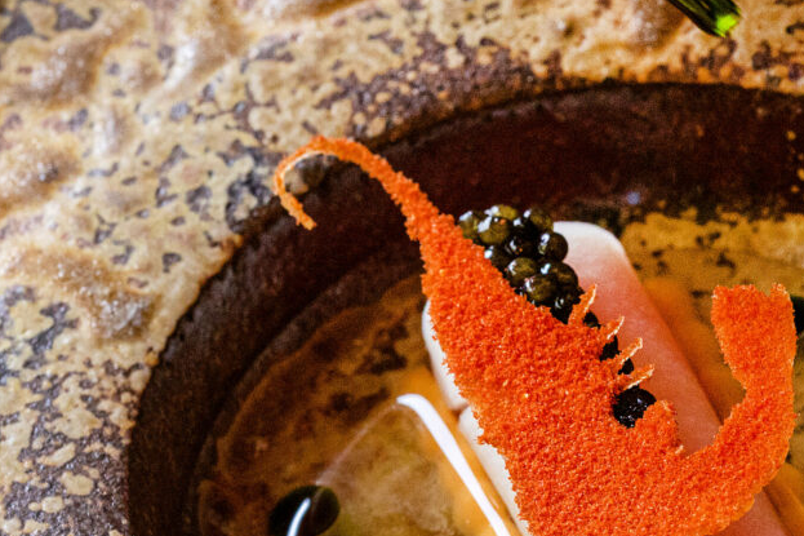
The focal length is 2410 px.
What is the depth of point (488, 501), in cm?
25.3
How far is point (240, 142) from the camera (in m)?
0.275
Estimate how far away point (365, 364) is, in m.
0.270
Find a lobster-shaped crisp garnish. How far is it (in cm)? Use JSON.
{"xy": [577, 388], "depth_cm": 23.7}
